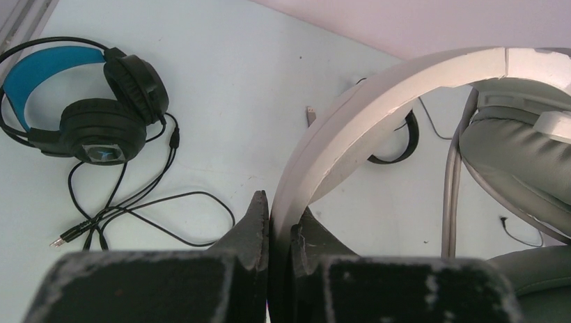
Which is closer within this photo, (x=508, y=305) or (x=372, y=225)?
(x=508, y=305)

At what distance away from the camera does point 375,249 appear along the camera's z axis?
549mm

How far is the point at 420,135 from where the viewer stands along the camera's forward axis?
0.688 meters

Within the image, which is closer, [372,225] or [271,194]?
[271,194]

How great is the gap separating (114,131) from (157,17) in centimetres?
29.6

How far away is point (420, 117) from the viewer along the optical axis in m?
0.708

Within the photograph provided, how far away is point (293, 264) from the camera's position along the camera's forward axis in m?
0.070

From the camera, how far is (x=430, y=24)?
0.658m

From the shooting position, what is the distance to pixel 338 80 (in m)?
0.656

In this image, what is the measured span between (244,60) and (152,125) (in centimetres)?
21.9

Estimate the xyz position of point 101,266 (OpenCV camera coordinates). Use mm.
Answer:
(-21, 12, 34)

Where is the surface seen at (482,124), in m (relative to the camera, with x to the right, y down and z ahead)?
(0.087, -0.016, 0.130)

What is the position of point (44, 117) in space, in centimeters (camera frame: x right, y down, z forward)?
(-35.0, -6.3, 43.2)

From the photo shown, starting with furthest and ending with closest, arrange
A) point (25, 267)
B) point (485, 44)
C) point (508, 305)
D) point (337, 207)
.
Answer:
point (485, 44) > point (337, 207) > point (25, 267) > point (508, 305)

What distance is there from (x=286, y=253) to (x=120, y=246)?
39.6 cm

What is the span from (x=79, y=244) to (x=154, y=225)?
0.312 feet

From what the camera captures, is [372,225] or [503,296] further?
[372,225]

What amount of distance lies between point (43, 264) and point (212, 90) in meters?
0.354

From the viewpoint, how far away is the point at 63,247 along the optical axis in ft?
1.278

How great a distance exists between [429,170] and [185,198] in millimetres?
515

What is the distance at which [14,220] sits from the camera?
0.381 meters

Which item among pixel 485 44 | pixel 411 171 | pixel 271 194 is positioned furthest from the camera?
pixel 485 44

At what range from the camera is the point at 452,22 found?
2.125 feet
